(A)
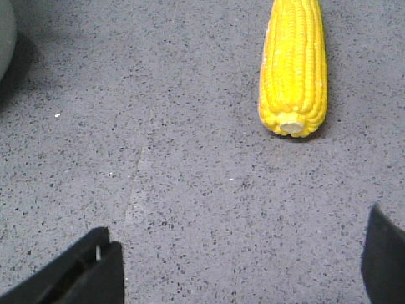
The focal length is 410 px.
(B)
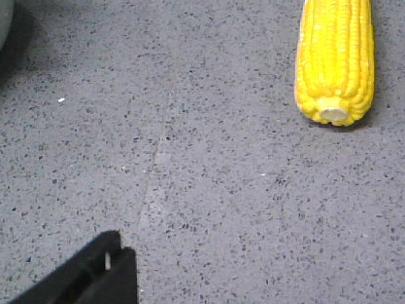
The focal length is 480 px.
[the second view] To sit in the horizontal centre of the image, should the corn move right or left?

left

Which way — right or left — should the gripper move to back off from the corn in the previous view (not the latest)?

left

